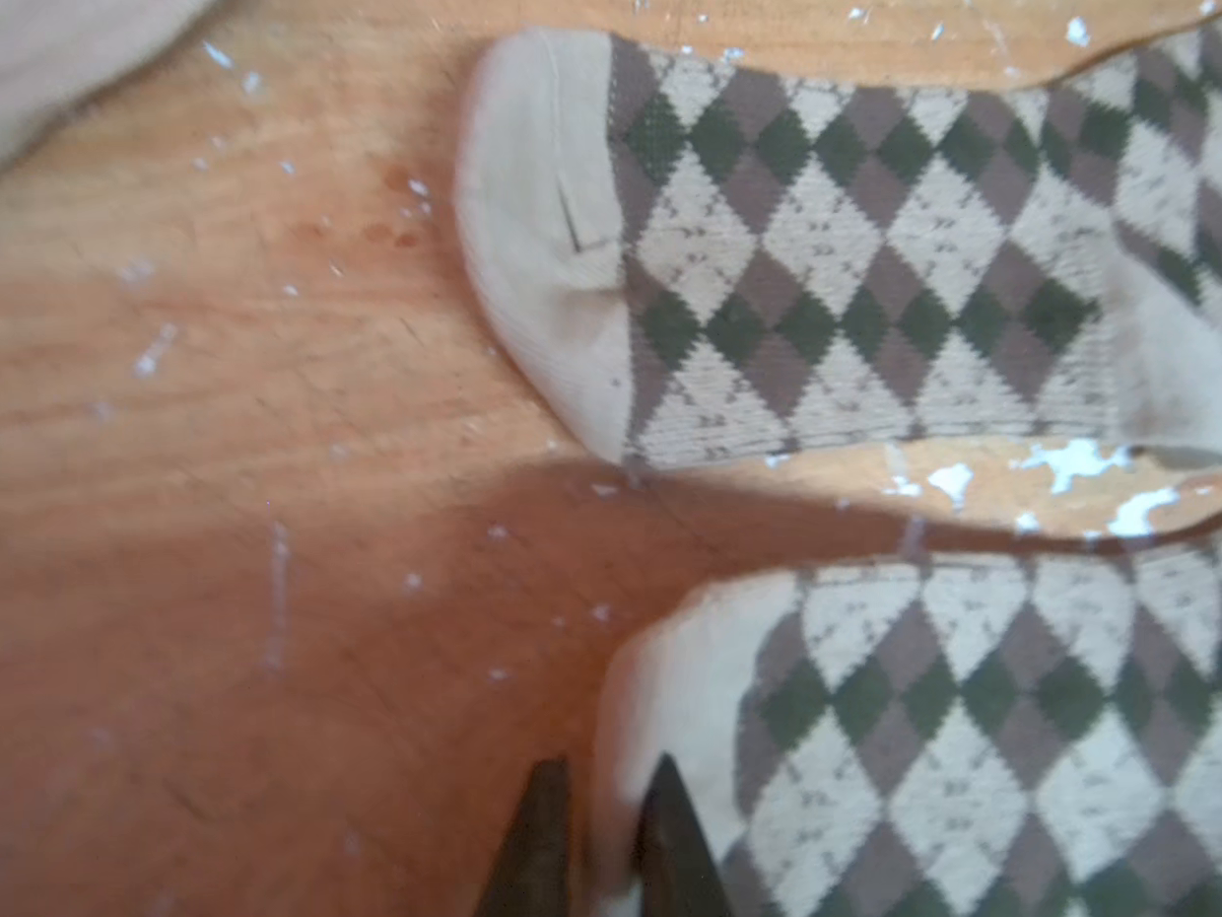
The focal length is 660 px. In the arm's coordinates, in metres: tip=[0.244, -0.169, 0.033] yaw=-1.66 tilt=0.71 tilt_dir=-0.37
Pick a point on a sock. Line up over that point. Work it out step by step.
Sock: at (775, 263)
Spot straight below the gripper: (592, 790)
Gap right in the image: about 0.041 m
Gap up in the image: about 0.085 m
Image right, in the arm's axes = (cos(yaw), sin(yaw)) = (cos(-1.66), sin(-1.66)) = (-0.089, -0.996)
Image up, in the arm's axes = (-sin(yaw), cos(yaw)) = (0.996, -0.089)
Move = gap right * image right + gap up * image up = 0.041 * (-0.089, -0.996) + 0.085 * (0.996, -0.089) = (0.081, -0.048) m
Goal = tip + move = (0.244, -0.169) + (0.081, -0.048) = (0.325, -0.217) m
Distance to move = sqrt(0.081^2 + (-0.048)^2) = 0.094 m
Lined up before moving (within 0.02 m)? 0.094 >= 0.02, so no
